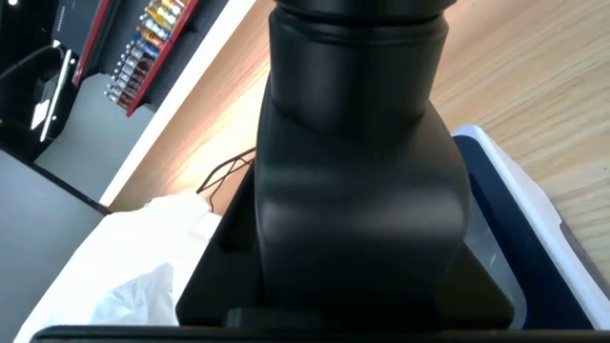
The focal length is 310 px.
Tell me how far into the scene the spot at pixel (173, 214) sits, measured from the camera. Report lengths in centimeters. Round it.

27 centimeters from the camera.

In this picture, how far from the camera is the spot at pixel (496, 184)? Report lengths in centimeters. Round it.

It's roughly 12 centimeters from the lens.

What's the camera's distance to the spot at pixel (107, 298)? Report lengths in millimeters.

The depth is 286 millimeters.

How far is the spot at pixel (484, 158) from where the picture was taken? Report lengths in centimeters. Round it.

Depth: 13 centimeters.

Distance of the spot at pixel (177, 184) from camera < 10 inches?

No.

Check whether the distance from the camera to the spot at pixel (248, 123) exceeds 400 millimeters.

Yes.

